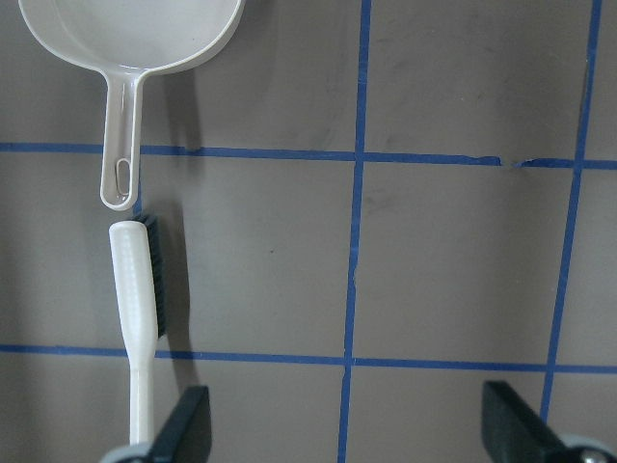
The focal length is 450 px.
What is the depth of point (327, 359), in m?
0.523
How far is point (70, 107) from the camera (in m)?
0.479
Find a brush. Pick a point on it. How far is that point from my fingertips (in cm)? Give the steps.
Where the fingertips would meet: pixel (344, 396), depth ≈ 16.0 cm
Brush: pixel (133, 238), depth ≈ 45.1 cm
Ahead = object depth - fingertip depth = 45.1 - 16.0 = 29.1 cm
Right of the fingertips ≈ -19.4 cm
Down from the fingertips ≈ -5.0 cm
Distance = sqrt(ahead^2 + right^2 + down^2) = sqrt(29.1^2 + (-19.4)^2 + (-5.0)^2) = 35.3 cm
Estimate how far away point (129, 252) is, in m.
0.452
